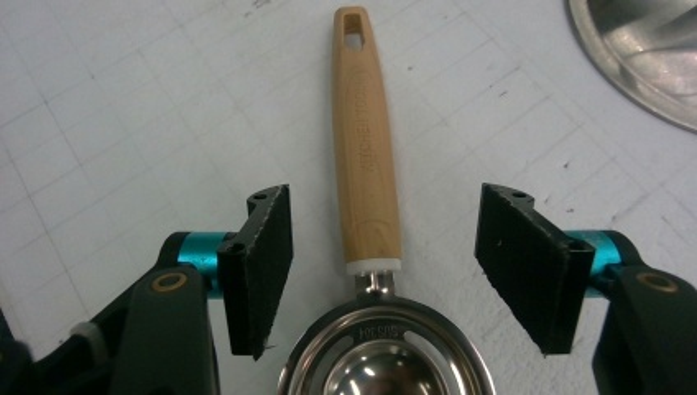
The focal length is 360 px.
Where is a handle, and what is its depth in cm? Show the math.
Position in the image: (365, 148)
Edges: (334, 143), (390, 138)
Size in the image = sqrt((390 - 334)^2 + (143 - 138)^2) = 56 px
Physical size ≈ 2.2 cm
Distance = focal length * physical size / size in the image = 360 * 2.2 / 56 = 14.1 cm
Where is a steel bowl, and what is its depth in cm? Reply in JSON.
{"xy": [651, 50], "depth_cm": 16.4}
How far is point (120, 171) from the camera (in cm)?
15.4
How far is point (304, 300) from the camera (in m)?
0.138
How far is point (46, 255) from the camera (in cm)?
14.4
